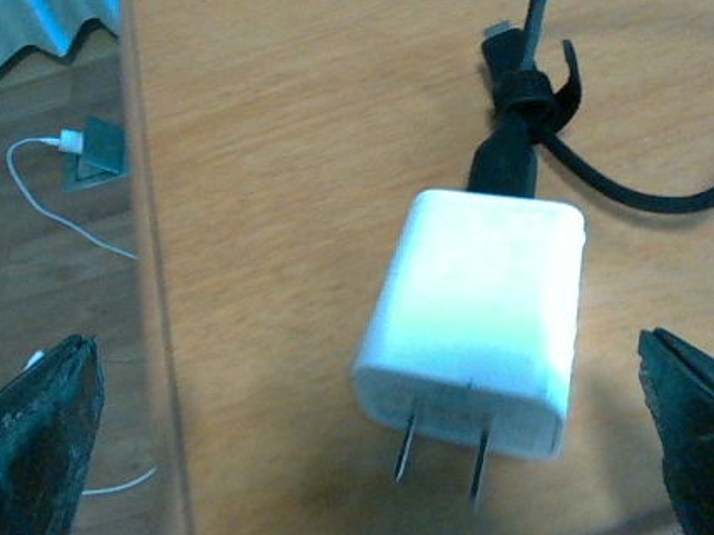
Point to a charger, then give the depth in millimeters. (477, 321), 123 mm
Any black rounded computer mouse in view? no
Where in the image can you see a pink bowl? can't see any pink bowl
